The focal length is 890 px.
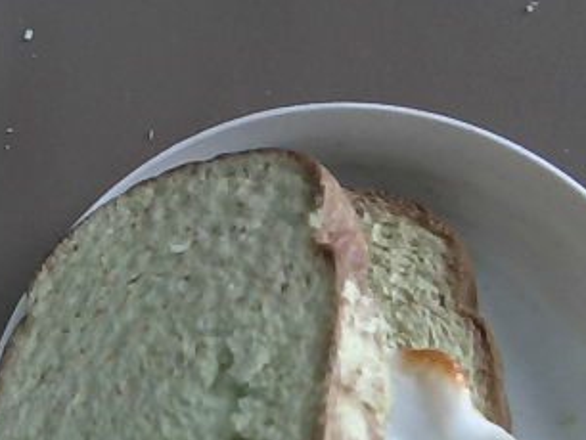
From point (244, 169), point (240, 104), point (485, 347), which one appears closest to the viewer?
point (244, 169)

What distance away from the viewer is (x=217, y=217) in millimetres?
178

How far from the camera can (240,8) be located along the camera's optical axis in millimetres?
297

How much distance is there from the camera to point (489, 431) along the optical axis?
195mm

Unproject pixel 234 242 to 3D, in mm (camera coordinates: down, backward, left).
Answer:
(4, -171, 11)

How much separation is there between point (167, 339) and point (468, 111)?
0.430ft

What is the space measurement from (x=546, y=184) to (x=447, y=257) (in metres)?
0.031

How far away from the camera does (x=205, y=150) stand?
258 mm

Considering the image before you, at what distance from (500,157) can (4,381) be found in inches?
5.31

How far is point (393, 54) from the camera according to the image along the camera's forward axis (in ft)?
0.901

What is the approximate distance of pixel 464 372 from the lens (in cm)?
21.7

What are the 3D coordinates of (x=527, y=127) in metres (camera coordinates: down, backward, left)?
(-0.026, -0.254, -0.065)

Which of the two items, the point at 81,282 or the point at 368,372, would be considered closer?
the point at 368,372

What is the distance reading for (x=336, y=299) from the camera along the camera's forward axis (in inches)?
5.94

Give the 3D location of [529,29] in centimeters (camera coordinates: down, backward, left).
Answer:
(-5.5, -26.3, -6.8)

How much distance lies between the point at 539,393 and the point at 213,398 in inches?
4.14

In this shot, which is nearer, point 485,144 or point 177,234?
point 177,234

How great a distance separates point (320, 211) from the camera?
16.2cm

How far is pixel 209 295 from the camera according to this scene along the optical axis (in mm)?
168

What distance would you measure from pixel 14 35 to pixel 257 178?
0.188 meters

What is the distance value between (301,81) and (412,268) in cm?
8.4

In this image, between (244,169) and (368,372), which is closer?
(368,372)

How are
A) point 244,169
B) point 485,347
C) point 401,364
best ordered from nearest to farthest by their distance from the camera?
point 244,169 < point 401,364 < point 485,347
